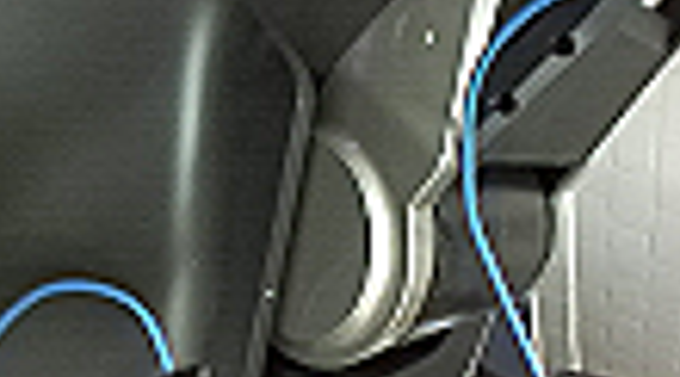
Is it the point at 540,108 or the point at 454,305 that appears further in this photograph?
the point at 454,305

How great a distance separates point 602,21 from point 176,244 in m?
0.21

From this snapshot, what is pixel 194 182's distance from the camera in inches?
10.55

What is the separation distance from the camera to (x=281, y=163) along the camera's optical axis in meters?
0.26

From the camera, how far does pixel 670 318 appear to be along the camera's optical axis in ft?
4.28

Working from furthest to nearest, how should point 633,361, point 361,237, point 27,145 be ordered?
point 633,361, point 361,237, point 27,145

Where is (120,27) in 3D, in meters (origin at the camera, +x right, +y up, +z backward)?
(-0.096, 0.071, -0.233)

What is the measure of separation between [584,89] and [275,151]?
13.7 centimetres

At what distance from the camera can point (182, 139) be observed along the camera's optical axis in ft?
0.86

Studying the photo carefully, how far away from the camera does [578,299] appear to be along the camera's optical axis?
1483mm

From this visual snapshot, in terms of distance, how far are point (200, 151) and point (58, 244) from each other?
0.257ft

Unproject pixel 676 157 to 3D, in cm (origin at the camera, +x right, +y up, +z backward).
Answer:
(58.1, 5.5, -104.2)

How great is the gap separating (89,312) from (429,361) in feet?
0.96

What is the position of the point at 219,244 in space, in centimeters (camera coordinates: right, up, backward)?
(-6.0, -2.8, -27.4)

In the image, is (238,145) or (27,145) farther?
(238,145)

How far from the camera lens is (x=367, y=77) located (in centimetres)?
25.1

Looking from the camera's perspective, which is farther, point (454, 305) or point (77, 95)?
point (454, 305)

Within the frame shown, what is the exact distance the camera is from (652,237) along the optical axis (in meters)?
1.19

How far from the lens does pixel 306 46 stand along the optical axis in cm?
36.0

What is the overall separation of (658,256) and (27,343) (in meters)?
1.25

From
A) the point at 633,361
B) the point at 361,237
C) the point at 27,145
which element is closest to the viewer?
the point at 27,145

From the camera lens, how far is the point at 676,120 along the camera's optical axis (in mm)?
999

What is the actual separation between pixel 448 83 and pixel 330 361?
0.14 meters
